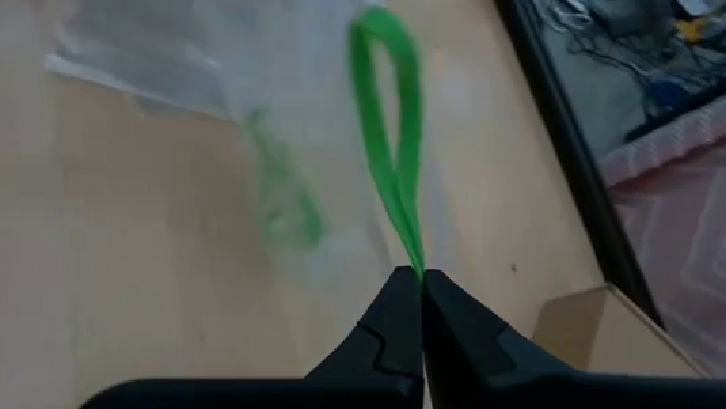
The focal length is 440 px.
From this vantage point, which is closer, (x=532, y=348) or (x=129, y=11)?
(x=532, y=348)

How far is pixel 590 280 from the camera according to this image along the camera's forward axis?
33.1 centimetres

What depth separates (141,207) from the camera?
212 millimetres

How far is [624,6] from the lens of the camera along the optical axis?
2170 millimetres

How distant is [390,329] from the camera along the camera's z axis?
0.072 m

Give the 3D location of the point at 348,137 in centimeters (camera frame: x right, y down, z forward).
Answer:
(-0.9, -4.2, 28.1)

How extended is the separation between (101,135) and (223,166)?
0.058m

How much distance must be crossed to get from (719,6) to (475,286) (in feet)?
7.666

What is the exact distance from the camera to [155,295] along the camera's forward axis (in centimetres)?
20.1

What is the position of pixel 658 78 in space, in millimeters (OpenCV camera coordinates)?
(1385, -590, 2030)

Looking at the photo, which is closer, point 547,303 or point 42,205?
point 42,205

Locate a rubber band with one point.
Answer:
(388, 129)

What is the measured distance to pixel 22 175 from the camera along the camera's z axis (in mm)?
195

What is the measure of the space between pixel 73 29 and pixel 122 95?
0.140 feet

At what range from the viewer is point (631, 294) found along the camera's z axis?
32.3 cm

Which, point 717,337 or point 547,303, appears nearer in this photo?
point 547,303

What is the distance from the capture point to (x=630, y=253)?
0.333m
